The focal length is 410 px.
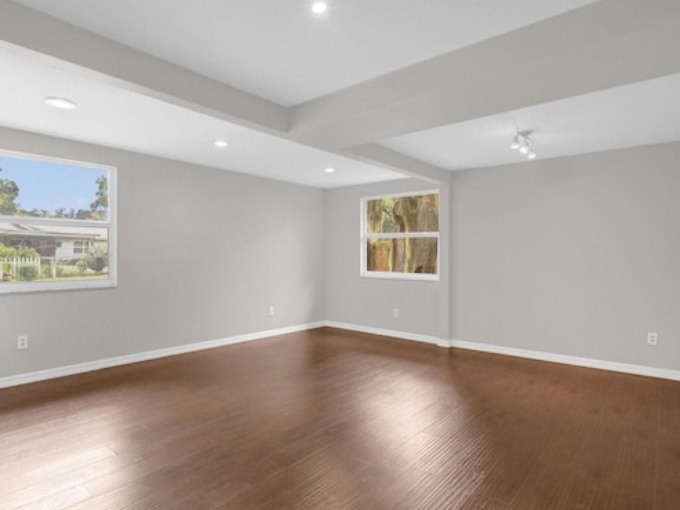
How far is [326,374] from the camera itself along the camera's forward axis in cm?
433

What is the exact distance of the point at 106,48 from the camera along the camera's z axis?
7.28 ft

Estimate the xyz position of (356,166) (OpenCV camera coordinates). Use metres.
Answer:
(0.21, -1.15, 5.34)

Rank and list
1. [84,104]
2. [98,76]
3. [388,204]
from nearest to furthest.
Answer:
[98,76] → [84,104] → [388,204]

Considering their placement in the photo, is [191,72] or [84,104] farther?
[84,104]

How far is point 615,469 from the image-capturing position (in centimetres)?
245

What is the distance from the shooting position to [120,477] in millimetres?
2232

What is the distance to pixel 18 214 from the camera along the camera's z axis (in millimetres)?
3890

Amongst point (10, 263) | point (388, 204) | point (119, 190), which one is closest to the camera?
point (10, 263)

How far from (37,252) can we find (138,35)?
116 inches

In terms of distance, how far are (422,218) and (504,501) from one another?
4624 mm

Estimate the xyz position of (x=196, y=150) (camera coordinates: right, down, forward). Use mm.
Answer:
(-1643, -1182, 4616)

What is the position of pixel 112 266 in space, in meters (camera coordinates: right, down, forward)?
(-2.60, 0.14, 4.54)

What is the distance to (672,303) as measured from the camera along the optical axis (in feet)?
13.9

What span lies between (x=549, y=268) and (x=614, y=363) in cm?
123

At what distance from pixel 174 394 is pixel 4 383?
166 centimetres

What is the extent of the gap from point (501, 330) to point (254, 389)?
3310mm

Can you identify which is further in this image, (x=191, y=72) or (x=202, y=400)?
(x=202, y=400)

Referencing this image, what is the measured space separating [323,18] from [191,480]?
101 inches

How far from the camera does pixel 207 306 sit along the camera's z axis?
5.42 metres

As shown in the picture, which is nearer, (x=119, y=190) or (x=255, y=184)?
(x=119, y=190)

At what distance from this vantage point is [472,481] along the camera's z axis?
2.28 metres

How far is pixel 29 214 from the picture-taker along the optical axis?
13.0 feet
